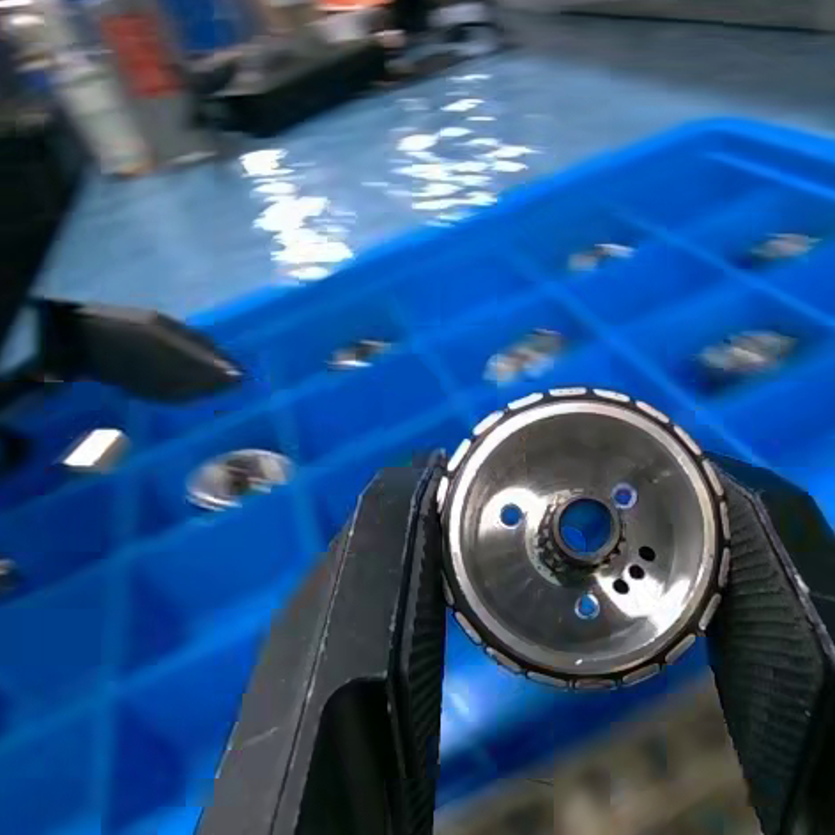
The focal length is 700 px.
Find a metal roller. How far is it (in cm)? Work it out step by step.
Position in the image: (586, 517)
Endpoints: (576, 387), (593, 689)
Apparent span = sqrt((593 - 576)^2 + (689 - 387)^2) = 302 px
Physical span: about 3.5 cm
Depth = focal length * physical span / apparent span = 700 * 3.5 / 302 = 8.1 cm
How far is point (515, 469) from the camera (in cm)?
8.8
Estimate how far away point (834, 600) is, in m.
0.065
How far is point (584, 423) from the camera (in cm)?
8.7
